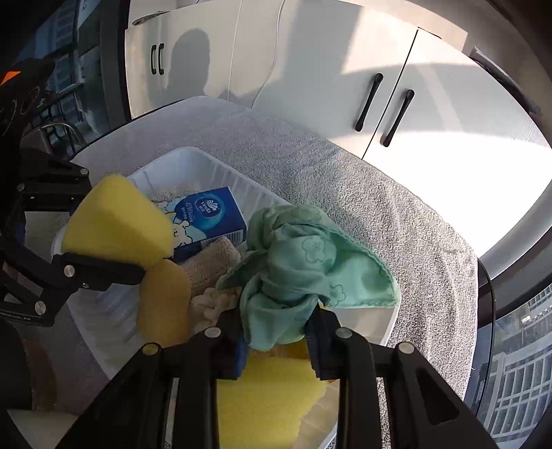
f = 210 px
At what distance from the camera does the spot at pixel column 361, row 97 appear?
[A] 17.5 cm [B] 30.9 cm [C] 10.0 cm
[B] 30.9 cm
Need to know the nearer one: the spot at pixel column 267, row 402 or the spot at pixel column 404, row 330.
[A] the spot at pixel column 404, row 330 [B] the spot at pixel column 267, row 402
[B] the spot at pixel column 267, row 402
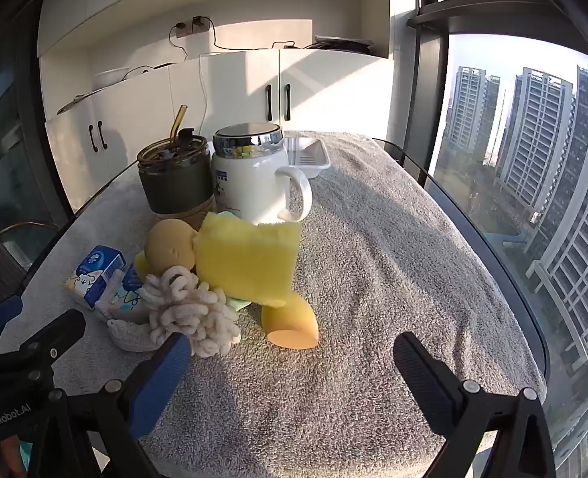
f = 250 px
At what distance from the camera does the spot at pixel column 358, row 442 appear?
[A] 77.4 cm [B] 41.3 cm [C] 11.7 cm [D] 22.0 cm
[C] 11.7 cm
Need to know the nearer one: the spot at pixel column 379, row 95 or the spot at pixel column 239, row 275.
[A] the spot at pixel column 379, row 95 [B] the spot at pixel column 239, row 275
[B] the spot at pixel column 239, row 275
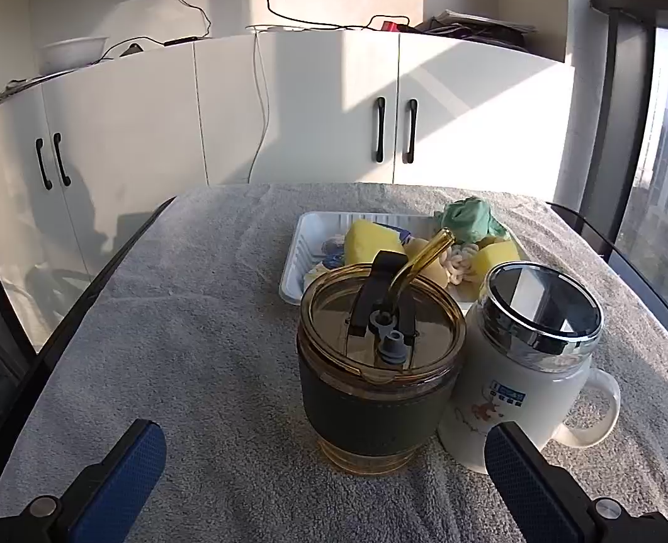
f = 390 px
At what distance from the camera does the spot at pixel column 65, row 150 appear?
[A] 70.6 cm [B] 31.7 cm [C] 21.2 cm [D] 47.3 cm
[A] 70.6 cm
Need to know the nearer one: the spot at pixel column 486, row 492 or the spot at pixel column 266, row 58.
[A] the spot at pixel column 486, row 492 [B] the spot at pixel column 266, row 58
[A] the spot at pixel column 486, row 492
